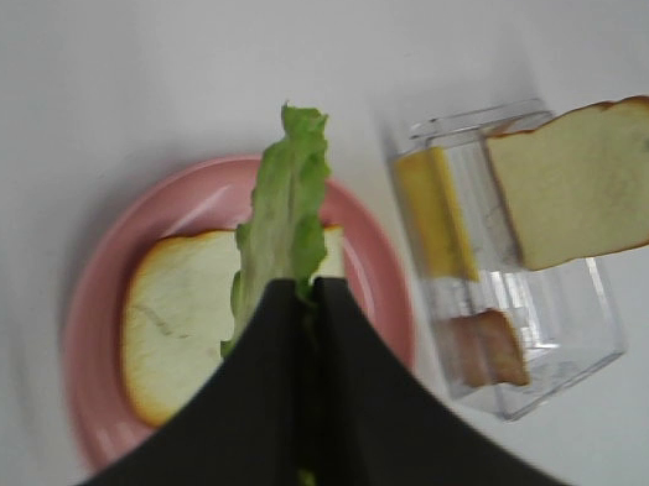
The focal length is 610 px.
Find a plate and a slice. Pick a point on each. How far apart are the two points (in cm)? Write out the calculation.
Plate: at (203, 198), depth: about 35.6 cm
Slice: at (600, 182), depth: about 42.6 cm
Offset across the image: about 26.3 cm
Depth offset = 42.6 - 35.6 = 7.0 cm
Straight-line distance = sqrt(offset across the image^2 + depth offset^2) = sqrt(26.3^2 + 7.0^2) = 27.2 cm
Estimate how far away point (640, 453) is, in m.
0.506
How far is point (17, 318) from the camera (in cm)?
30.8
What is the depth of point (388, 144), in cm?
45.0
